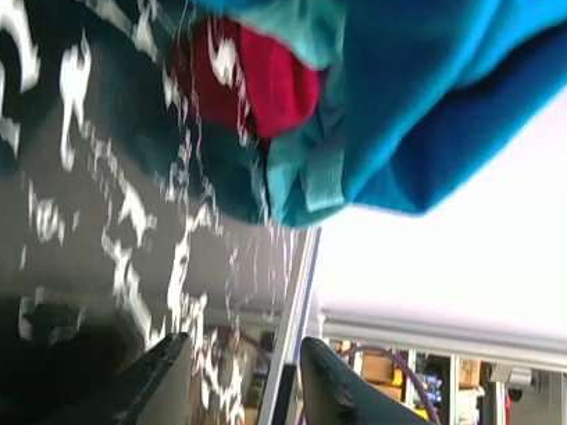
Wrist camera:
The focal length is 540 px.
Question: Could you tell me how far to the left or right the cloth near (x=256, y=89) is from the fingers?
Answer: Right: 0.004 m

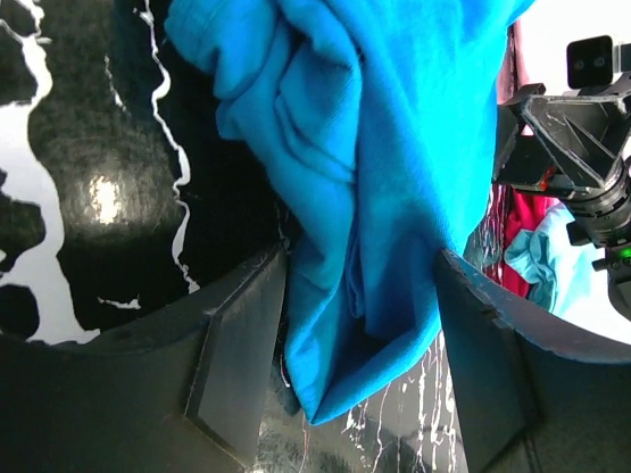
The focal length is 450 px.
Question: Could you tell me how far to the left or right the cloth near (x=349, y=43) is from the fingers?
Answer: Left: 0.002 m

